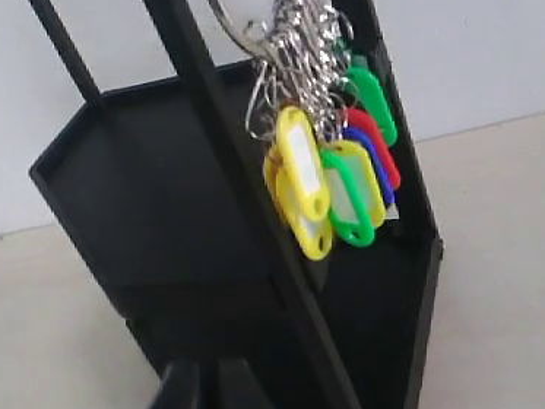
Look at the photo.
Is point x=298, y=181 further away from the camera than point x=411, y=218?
Nope.

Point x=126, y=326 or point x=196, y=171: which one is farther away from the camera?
point x=126, y=326

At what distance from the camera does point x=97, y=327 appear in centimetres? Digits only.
63.2

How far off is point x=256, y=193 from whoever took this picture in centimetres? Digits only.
27.4

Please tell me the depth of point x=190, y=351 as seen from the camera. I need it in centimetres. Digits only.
54.1

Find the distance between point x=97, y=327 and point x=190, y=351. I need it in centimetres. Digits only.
13.1

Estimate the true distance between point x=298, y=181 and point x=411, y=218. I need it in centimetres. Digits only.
27.9

